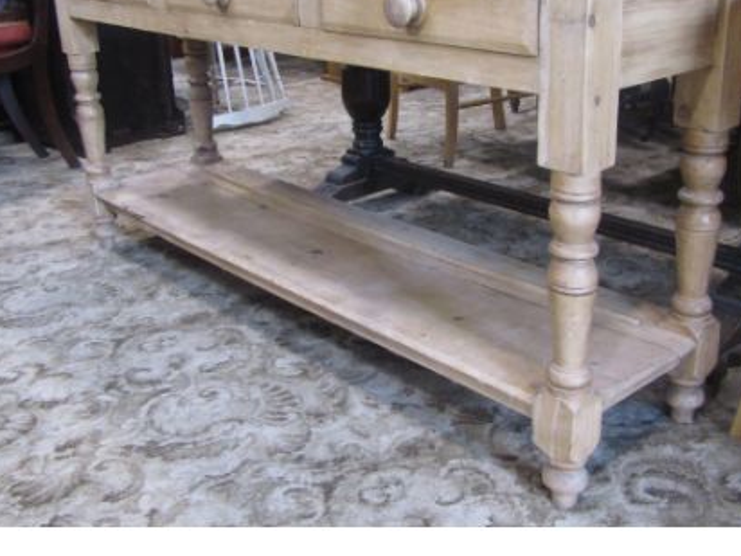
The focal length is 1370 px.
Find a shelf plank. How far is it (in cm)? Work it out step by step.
Pixel: (396, 283)
Edges: (105, 191), (660, 375)
Span in pixels = √((660 − 105)² + (375 − 191)²) = 585 px
Actual span ≈ 109.2 cm
Depth = focal length × actual span ÷ span in pixels = 1370 × 109.2 ÷ 585 = 255.7 cm
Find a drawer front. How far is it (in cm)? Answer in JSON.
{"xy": [434, 6], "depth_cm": 204.2}
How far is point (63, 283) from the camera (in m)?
3.042
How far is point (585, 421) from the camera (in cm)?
209.7
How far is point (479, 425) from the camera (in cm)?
236.3
